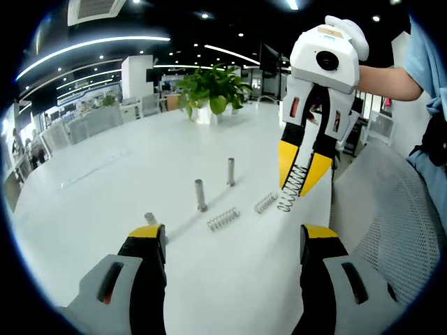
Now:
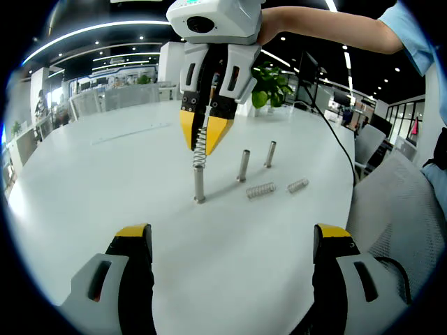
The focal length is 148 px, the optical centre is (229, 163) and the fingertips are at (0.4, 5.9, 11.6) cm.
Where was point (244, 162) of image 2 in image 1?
[199, 192]
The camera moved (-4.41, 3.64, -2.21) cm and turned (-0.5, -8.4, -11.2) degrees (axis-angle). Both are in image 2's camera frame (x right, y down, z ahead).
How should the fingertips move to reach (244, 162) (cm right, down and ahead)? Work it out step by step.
Same point in image 1: (199, 192)
Lens distortion: small
Corrected for the turn = (199, 192) rotated by (0.5, 8.4, 11.2) degrees = (216, 186)
Shift in x = 216 - 244 = -28 px
Pixels from centre = 216 - 229 = -13 px
Depth = (focal length * move right - pixels from centre * move ahead) / shift = (148 * (-4.41) - (-13) * (-2.21)) / (-28) = (-652.68 - 28.73) / (-28) = -681.41 / (-28) = 24.3 cm
Right of the camera ≈ 2.4 cm
Down from the camera ≈ 0.0 cm
Offset = (right, down, depth) - fingertips = (2.4, 0.0, 24.3) - (0.4, 5.9, 11.6) = (2.0, -5.9, 12.7) cm
Between the fingers? no
